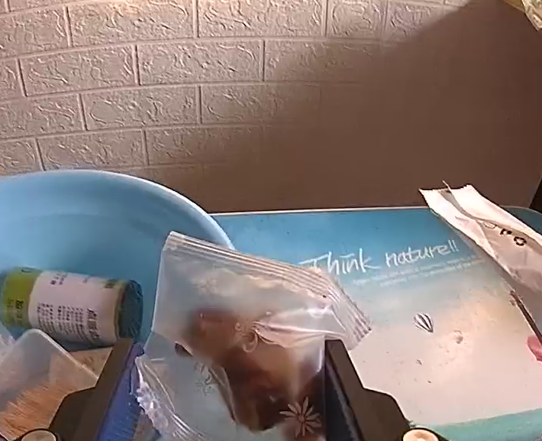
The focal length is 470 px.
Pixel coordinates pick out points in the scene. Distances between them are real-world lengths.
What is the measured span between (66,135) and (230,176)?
0.306m

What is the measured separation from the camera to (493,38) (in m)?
0.721

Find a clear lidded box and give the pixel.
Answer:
(35,379)

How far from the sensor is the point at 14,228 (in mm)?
303

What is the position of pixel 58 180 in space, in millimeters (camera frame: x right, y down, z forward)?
(-149, -29, 306)

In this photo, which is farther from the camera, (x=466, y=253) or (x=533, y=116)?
(x=533, y=116)

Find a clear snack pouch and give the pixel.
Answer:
(253, 325)

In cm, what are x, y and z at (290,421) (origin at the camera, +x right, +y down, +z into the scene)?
(0.6, 5.0, 11.0)

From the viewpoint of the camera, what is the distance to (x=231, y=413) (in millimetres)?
110

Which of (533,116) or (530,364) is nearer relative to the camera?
(530,364)

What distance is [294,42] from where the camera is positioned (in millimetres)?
704

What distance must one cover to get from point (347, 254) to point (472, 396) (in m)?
0.165

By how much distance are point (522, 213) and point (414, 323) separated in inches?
9.28

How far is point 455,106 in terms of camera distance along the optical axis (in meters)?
0.799

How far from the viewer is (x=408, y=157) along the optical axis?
85.9cm

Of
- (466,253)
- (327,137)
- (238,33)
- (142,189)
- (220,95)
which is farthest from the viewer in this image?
(327,137)

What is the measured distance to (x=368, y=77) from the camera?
754 mm

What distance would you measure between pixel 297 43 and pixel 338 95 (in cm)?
11.7

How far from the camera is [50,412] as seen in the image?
225 millimetres

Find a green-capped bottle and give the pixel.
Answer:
[69, 306]
